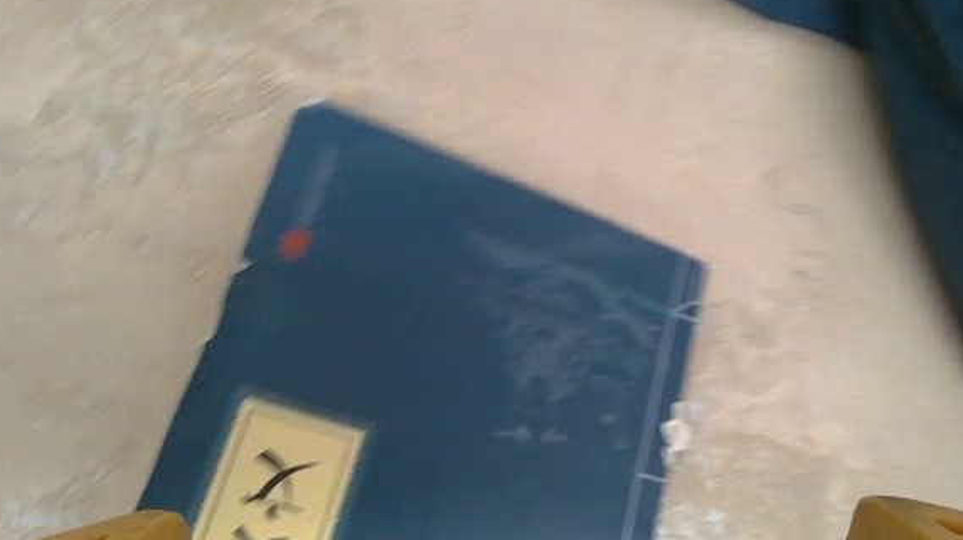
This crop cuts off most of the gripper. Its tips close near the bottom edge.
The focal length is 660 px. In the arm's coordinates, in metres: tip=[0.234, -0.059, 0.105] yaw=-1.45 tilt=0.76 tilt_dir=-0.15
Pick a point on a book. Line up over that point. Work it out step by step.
Book: at (463, 433)
Where the gripper would land: (435, 505)
Gap right in the image ≈ 0.007 m
Gap up in the image ≈ 0.019 m
Image right, in the arm's axes = (cos(yaw), sin(yaw)) = (cos(-1.45), sin(-1.45)) = (0.121, -0.993)
Image up, in the arm's axes = (-sin(yaw), cos(yaw)) = (0.993, 0.121)
Move = gap right · image right + gap up · image up = 0.007 · (0.121, -0.993) + 0.019 · (0.993, 0.121) = (0.020, -0.005) m
New position = tip + move = (0.234, -0.059) + (0.020, -0.005) = (0.254, -0.064) m
Distance to move = √(0.020² + (-0.005)²) = 0.021 m
Lined up to begin with (within 0.02 m)? 0.021 ≥ 0.02, so no
